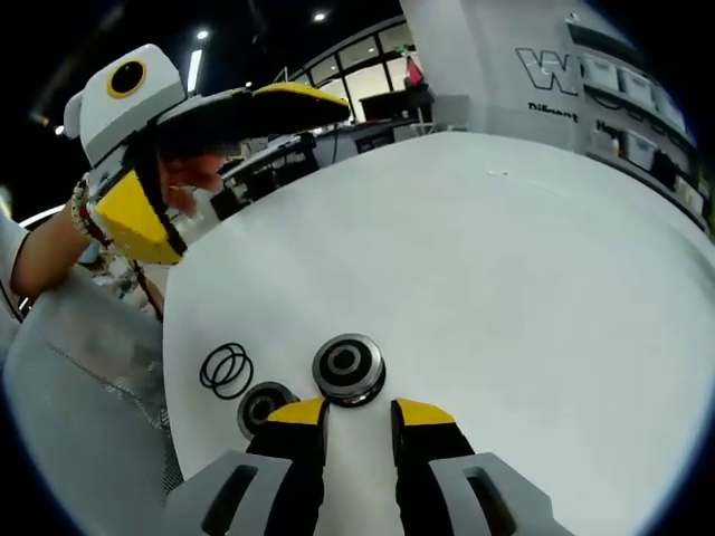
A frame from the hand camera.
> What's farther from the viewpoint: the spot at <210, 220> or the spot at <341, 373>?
spot at <210, 220>
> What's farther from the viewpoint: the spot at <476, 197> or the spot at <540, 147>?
spot at <540, 147>
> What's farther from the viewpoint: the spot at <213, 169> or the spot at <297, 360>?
spot at <297, 360>
